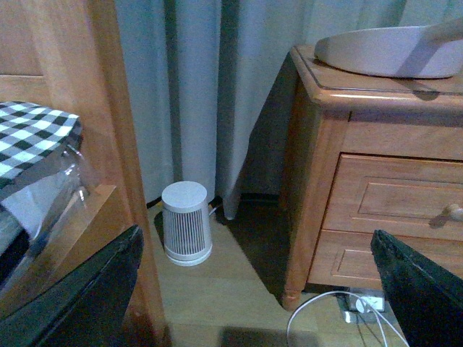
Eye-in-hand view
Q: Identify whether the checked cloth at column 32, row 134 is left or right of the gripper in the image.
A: Left.
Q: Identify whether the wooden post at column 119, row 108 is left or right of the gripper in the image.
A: Left.
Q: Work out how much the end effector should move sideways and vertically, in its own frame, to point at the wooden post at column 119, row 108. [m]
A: 0.137 meters left and 0.028 meters down.
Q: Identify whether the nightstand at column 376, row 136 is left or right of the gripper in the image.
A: Right.
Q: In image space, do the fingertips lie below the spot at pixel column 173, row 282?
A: No.
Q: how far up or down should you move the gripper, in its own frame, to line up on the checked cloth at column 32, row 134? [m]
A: 0.026 meters down.
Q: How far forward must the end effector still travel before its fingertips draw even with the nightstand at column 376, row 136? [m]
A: About 0.288 meters.
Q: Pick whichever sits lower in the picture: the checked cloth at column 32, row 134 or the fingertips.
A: The fingertips.
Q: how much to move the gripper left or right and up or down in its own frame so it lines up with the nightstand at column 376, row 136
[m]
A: 0.189 meters right and 0.078 meters down.
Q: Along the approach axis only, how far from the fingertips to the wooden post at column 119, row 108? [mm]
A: About 251 millimeters.
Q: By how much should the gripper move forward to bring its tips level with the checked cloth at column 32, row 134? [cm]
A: About 16.6 centimeters.
